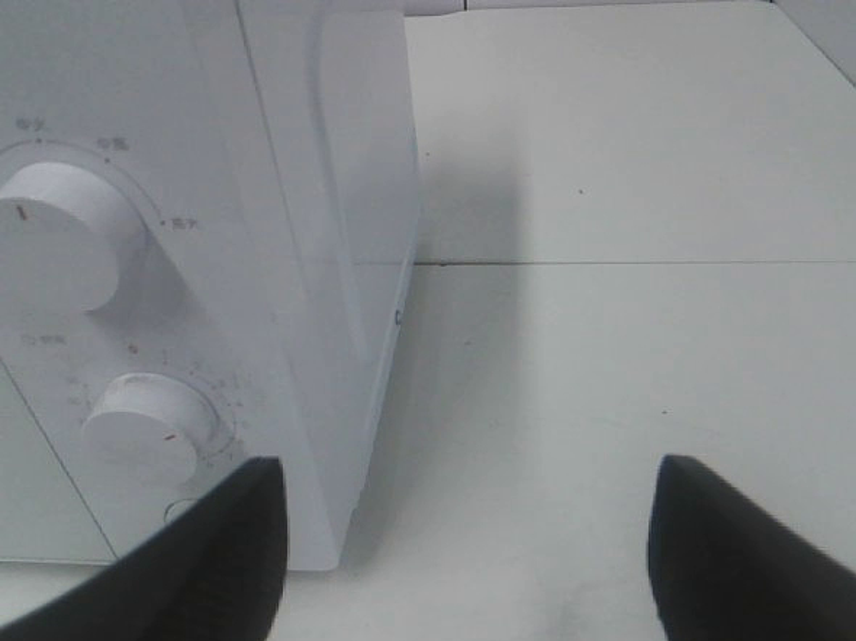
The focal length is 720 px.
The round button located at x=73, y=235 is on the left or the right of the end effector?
Left.

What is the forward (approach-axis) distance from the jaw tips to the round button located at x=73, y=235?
3.0 in.

